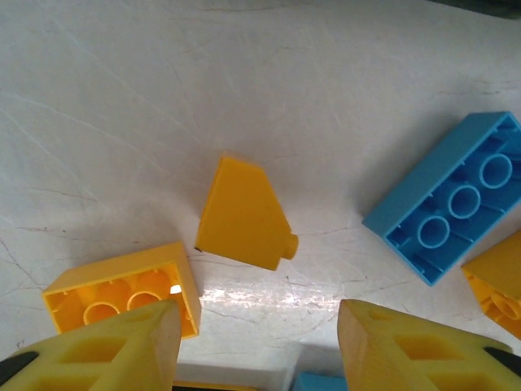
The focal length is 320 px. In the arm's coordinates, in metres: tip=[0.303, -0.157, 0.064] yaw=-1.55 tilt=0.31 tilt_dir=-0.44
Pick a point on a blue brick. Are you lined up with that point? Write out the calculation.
Blue brick: at (452, 208)
Spot straight below the gripper: (242, 258)
Gap right in the image ~ 0.082 m
Gap up in the image ~ 0.023 m
Image right, in the arm's axes = (cos(yaw), sin(yaw)) = (cos(-1.55), sin(-1.55)) = (0.021, -1.000)
Image up, in the arm's axes = (-sin(yaw), cos(yaw)) = (1.000, 0.021)
Move = gap right * image right + gap up * image up = 0.082 * (0.021, -1.000) + 0.023 * (1.000, 0.021) = (0.025, -0.082) m
Target = tip + move = (0.303, -0.157) + (0.025, -0.082) = (0.328, -0.239) m
Length of the move = sqrt(0.025**2 + (-0.082)**2) = 0.086 m
Lined up (within 0.02 m)? 0.086 >= 0.02, so no
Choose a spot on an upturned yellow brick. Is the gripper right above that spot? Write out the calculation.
Upturned yellow brick: at (123, 288)
Spot straight below the gripper: (242, 258)
Gap right in the image ~ -0.045 m
Gap up in the image ~ -0.001 m
Image right, in the arm's axes = (cos(yaw), sin(yaw)) = (cos(-1.55), sin(-1.55)) = (0.021, -1.000)
Image up, in the arm's axes = (-sin(yaw), cos(yaw)) = (1.000, 0.021)
Move = gap right * image right + gap up * image up = -0.045 * (0.021, -1.000) + (-0.001) * (1.000, 0.021) = (-0.002, 0.045) m
Target = tip + move = (0.303, -0.157) + (-0.002, 0.045) = (0.301, -0.112) m
Length of the move = sqrt((-0.002)**2 + 0.045**2) = 0.045 m
Lined up (within 0.02 m)? 0.045 >= 0.02, so no
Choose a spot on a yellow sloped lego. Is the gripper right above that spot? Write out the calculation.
Yellow sloped lego: at (245, 213)
Spot straight below the gripper: (242, 258)
Gap right in the image ~ -0.001 m
Gap up in the image ~ 0.028 m
Image right, in the arm's axes = (cos(yaw), sin(yaw)) = (cos(-1.55), sin(-1.55)) = (0.021, -1.000)
Image up, in the arm's axes = (-sin(yaw), cos(yaw)) = (1.000, 0.021)
Move = gap right * image right + gap up * image up = -0.001 * (0.021, -1.000) + 0.028 * (1.000, 0.021) = (0.028, 0.002) m
Target = tip + move = (0.303, -0.157) + (0.028, 0.002) = (0.331, -0.155) m
Length of the move = sqrt(0.028**2 + 0.002**2) = 0.028 m
Lined up (within 0.02 m)? 0.028 >= 0.02, so no
